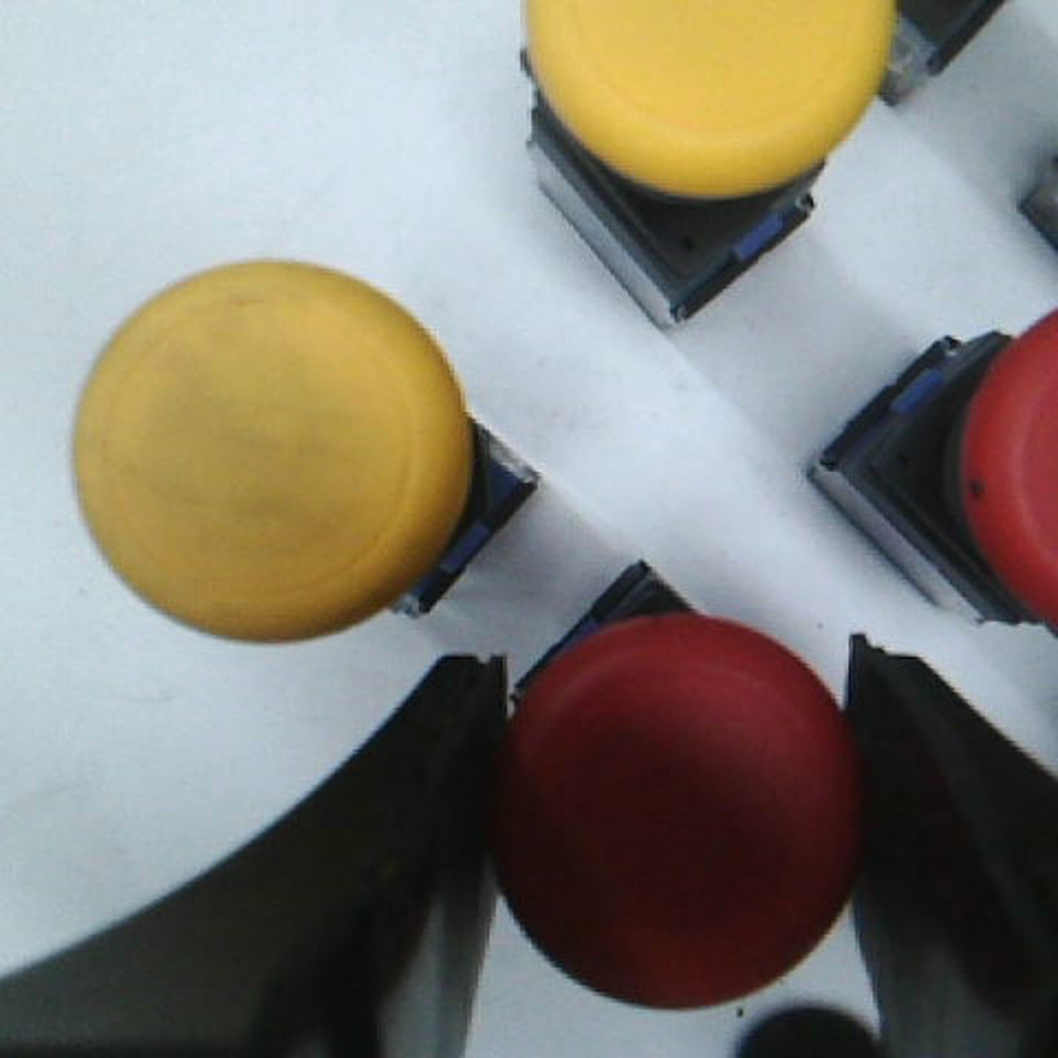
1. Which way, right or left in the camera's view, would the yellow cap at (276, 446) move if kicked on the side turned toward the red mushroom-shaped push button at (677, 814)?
Left
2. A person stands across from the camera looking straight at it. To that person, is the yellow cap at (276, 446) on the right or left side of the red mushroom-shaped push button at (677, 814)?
Right
